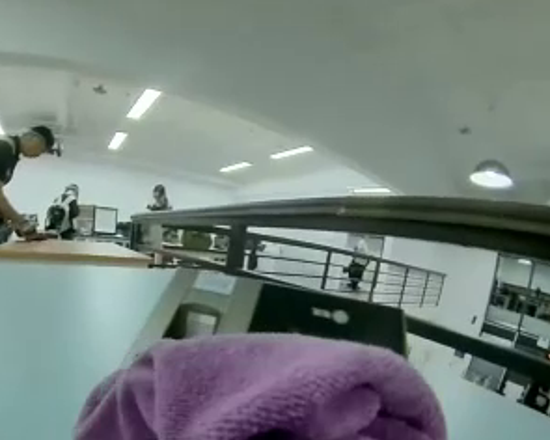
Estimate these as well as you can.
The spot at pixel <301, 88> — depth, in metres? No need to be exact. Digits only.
3.0
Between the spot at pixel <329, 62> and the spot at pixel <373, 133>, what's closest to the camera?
spot at pixel <329, 62>
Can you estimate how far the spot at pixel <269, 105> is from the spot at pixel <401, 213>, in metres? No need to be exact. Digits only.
2.7
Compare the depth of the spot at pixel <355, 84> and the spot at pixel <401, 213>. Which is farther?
spot at pixel <355, 84>
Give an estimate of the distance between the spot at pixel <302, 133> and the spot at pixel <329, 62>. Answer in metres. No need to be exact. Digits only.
0.8
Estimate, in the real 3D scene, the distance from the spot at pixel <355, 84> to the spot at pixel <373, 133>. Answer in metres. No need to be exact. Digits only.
0.7
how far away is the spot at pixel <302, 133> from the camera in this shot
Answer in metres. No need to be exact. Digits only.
3.3
